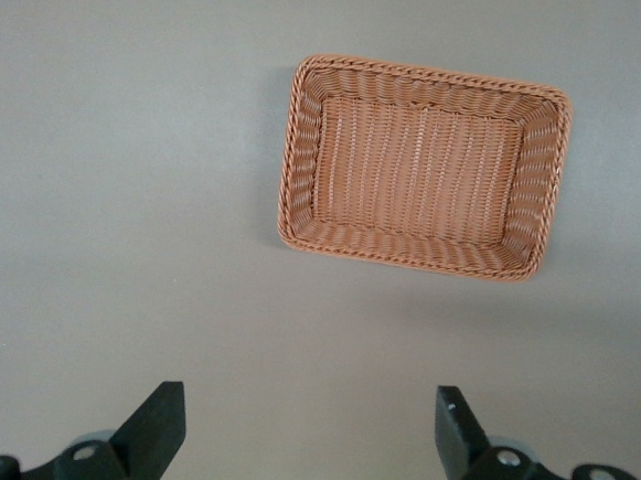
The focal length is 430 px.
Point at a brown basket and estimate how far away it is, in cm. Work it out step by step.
Pixel: (420, 168)
Endpoints: (285, 148), (557, 188)
Apparent size = √((557 − 285)² + (188 − 148)²) = 275 px
Real size ≈ 34.2 cm
Depth = focal length × real size / apparent size = 430 × 34.2 / 275 = 53.5 cm
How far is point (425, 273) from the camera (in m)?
0.614
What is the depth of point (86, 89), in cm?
59.4
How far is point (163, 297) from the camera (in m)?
0.639
